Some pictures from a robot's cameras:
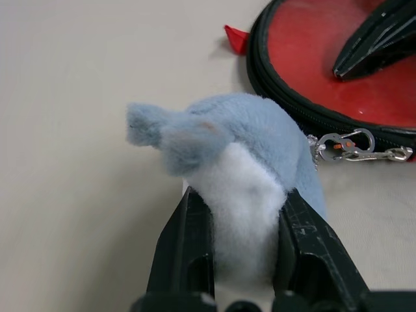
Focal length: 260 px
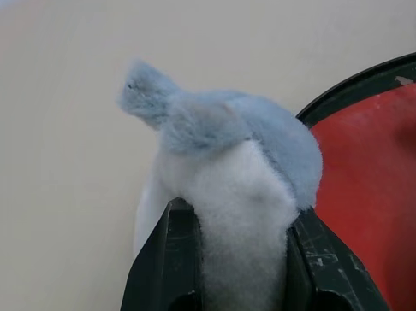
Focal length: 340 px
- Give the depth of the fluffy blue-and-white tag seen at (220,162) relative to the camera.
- About 7.3 centimeters.
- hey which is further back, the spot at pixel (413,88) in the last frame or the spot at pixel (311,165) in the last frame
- The spot at pixel (413,88) in the last frame.
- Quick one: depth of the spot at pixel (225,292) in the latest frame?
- About 7.1 centimeters.
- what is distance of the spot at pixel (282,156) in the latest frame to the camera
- About 7.4 centimeters.
